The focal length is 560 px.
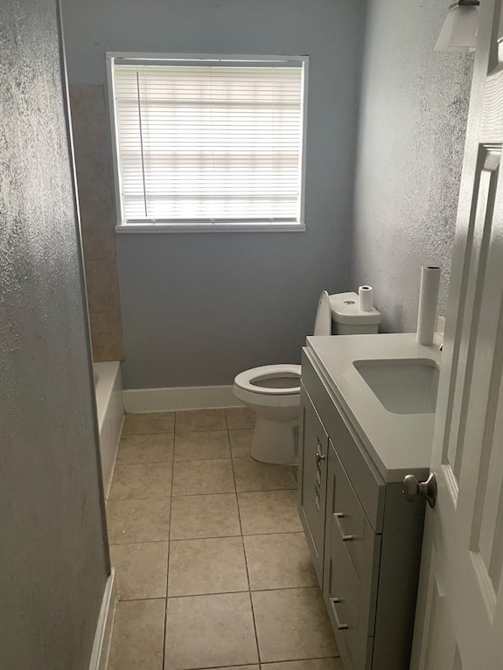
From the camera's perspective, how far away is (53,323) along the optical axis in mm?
1314

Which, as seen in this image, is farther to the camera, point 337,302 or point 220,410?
point 220,410

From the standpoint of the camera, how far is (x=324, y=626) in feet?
6.45

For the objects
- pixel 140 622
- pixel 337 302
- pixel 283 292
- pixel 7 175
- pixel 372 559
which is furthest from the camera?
pixel 283 292

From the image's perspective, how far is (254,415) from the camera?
11.4ft

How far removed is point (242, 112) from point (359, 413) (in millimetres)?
2196

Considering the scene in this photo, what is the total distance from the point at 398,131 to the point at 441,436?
1.85 meters

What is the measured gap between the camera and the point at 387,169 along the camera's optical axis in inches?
106

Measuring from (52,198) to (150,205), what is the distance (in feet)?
6.41

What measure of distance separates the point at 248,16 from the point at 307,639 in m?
2.91

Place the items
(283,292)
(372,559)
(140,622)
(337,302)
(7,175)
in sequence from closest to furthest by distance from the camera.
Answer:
1. (7,175)
2. (372,559)
3. (140,622)
4. (337,302)
5. (283,292)

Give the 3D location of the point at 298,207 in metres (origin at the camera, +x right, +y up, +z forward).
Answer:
(0.28, 0.76, 3.31)

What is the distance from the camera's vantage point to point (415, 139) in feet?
7.64

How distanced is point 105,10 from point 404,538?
2.86 m

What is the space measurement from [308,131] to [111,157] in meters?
1.12

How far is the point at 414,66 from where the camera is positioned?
2.30m

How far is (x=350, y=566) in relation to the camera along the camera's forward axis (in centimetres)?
156

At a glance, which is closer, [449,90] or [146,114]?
[449,90]

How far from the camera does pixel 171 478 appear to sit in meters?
2.86

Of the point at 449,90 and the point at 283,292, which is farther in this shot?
the point at 283,292

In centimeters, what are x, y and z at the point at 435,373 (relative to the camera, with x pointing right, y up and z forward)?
(64, -13, 194)

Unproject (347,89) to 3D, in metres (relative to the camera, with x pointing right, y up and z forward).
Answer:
(0.54, 1.37, 3.08)

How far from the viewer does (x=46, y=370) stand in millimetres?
1246
